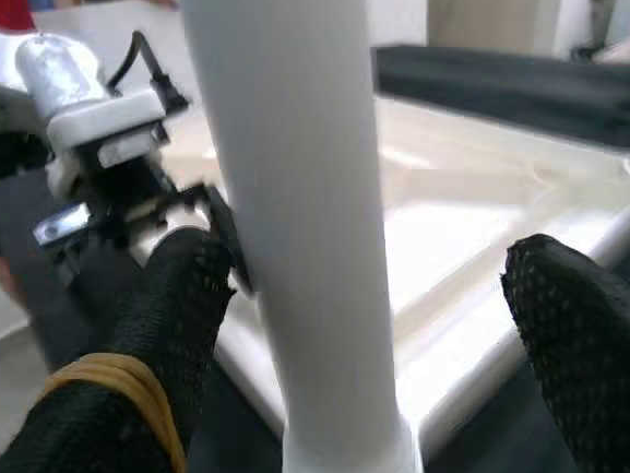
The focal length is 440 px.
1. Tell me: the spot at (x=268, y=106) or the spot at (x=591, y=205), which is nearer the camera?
Pretty sure it's the spot at (x=268, y=106).
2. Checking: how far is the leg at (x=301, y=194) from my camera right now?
Approximately 8.6 cm.
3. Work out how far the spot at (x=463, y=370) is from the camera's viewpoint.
Looks like 23.2 cm.
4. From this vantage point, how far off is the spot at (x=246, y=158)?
Somewhere near 8.7 cm.
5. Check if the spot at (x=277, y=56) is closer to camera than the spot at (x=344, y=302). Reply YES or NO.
YES
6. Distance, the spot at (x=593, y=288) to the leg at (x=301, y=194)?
Around 5.3 cm.
